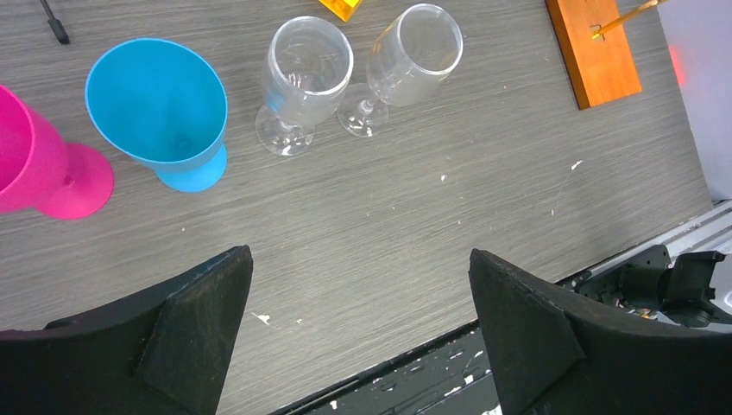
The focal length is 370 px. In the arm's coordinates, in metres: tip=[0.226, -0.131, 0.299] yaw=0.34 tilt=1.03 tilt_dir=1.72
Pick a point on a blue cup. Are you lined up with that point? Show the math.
Blue cup: at (154, 92)
Spot straight below the gripper: (283, 256)
Gap right in the picture ~ -0.117 m
Gap up in the picture ~ 0.126 m
Picture right, in the arm's axes = (cos(yaw), sin(yaw)) = (cos(0.34), sin(0.34)) = (0.943, 0.333)
Picture up, in the arm's axes = (-sin(yaw), cos(yaw)) = (-0.333, 0.943)
Move = gap right * picture right + gap up * picture up = -0.117 * (0.943, 0.333) + 0.126 * (-0.333, 0.943) = (-0.152, 0.080) m
Goal = tip + move = (0.226, -0.131) + (-0.152, 0.080) = (0.074, -0.051) m
Length of the move = sqrt((-0.152)**2 + 0.080**2) = 0.172 m
Lined up (within 0.02 m)? 0.172 >= 0.02, so no
